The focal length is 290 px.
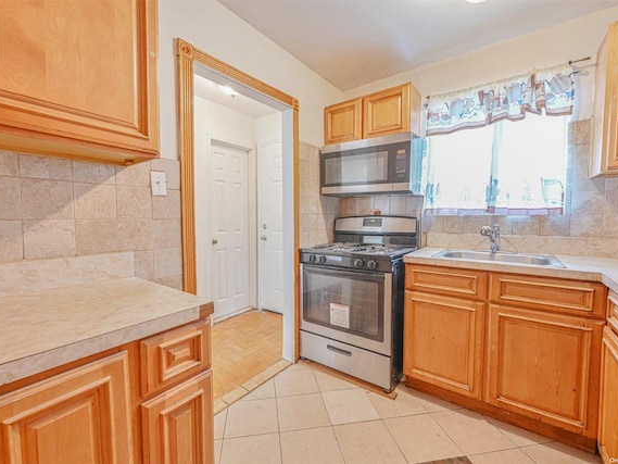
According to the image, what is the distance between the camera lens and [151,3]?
1055 mm

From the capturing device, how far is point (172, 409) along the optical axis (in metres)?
0.86

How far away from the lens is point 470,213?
7.07ft

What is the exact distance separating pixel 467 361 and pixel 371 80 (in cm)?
232

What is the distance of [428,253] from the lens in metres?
1.99

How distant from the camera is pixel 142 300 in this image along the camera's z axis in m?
0.96

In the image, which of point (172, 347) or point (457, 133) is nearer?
point (172, 347)

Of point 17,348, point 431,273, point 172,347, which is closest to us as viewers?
point 17,348

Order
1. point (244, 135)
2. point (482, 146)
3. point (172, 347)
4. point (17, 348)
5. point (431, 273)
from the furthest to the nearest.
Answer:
point (244, 135) > point (482, 146) > point (431, 273) > point (172, 347) > point (17, 348)

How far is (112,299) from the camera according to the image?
958 mm

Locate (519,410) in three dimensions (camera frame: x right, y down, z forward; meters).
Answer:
(1.12, 0.95, 1.57)

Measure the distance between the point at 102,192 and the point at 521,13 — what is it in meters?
2.51

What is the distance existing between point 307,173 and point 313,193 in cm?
18

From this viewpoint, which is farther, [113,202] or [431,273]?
[431,273]

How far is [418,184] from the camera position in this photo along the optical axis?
224 cm

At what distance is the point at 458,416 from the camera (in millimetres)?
1710

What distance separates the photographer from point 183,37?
146cm

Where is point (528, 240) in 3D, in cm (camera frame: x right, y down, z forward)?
(148, 6, 199)

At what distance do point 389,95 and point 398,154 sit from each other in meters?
0.49

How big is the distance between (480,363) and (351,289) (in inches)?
33.0

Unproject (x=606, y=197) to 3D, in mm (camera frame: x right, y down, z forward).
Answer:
(1783, -209, 1782)

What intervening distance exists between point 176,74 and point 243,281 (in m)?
2.43
